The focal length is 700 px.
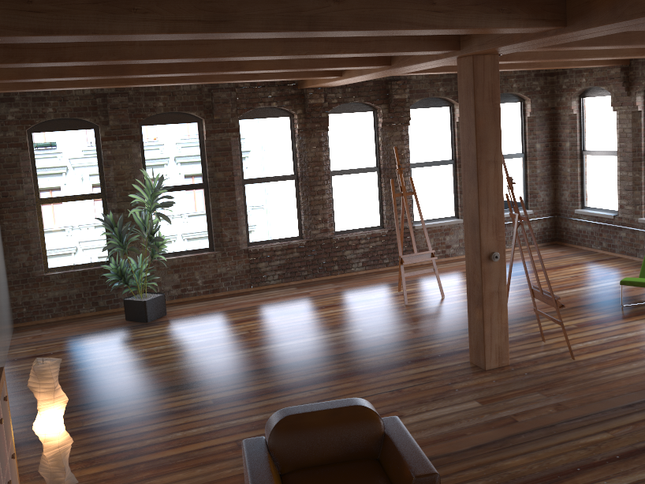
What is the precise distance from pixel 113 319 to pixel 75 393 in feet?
9.25

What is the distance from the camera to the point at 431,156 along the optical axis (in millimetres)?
12081

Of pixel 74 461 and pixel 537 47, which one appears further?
pixel 537 47

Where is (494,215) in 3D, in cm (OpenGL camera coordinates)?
(167, 26, -676)

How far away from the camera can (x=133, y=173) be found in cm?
1021

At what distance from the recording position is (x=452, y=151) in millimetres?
12200

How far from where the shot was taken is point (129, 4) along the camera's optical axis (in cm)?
397

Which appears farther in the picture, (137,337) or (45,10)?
(137,337)

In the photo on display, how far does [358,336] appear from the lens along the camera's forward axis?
8352 millimetres

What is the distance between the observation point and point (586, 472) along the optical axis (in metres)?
4.93

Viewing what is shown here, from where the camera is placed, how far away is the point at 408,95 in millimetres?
11518

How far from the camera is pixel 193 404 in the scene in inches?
263

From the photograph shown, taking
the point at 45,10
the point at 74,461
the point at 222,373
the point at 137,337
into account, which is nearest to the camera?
the point at 45,10

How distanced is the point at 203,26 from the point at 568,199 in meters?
9.93

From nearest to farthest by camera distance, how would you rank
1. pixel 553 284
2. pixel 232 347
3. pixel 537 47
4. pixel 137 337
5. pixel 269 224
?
pixel 537 47 → pixel 232 347 → pixel 137 337 → pixel 553 284 → pixel 269 224

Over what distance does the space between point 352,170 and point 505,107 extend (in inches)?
127

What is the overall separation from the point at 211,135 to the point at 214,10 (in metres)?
6.48

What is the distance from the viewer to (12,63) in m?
5.12

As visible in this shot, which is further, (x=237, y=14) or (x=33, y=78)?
(x=33, y=78)

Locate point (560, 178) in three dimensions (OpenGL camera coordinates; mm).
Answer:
(4378, 1176, -12716)

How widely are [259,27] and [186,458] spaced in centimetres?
339

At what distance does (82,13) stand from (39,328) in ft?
22.6

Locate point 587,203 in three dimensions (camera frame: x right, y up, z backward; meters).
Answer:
(4.74, 0.69, -12.37)
